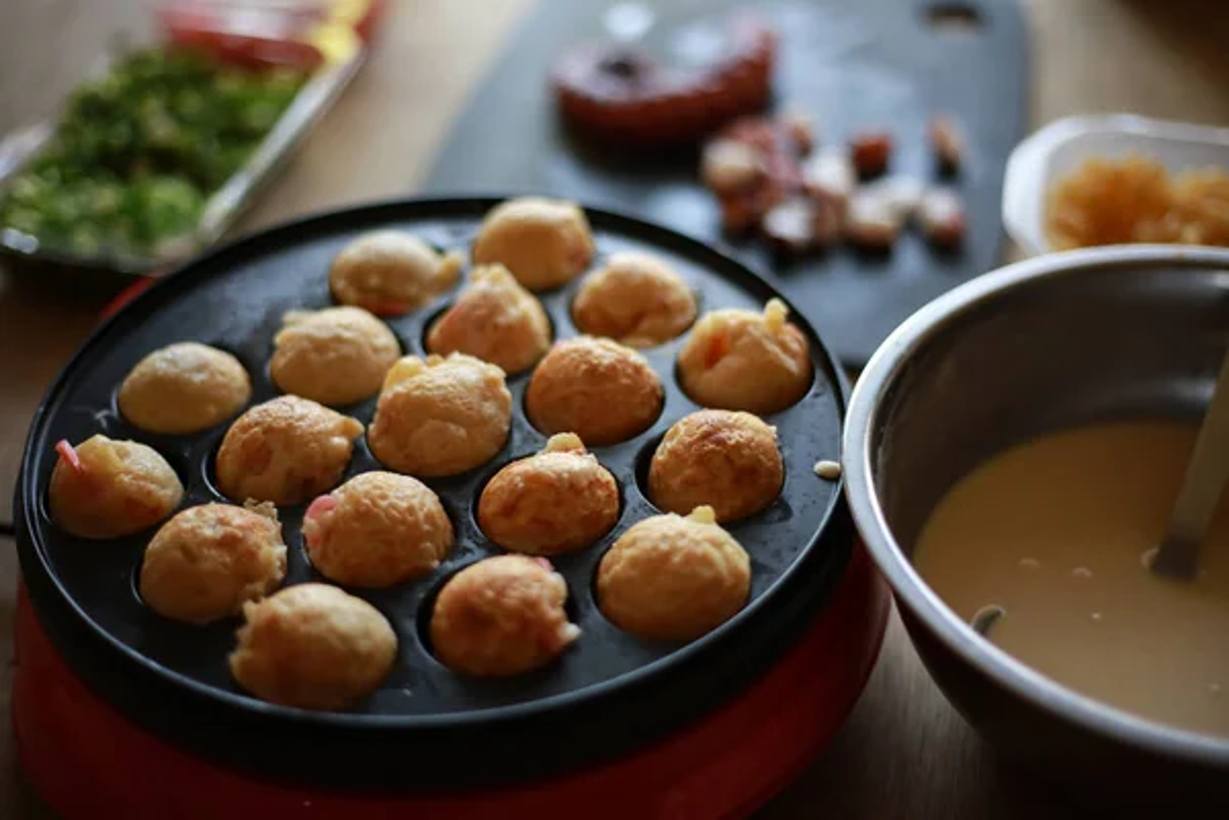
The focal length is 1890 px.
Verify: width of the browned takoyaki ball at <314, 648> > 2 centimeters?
yes
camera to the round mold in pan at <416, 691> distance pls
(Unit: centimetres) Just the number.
48.6
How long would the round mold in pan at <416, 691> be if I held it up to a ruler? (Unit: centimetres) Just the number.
21.9
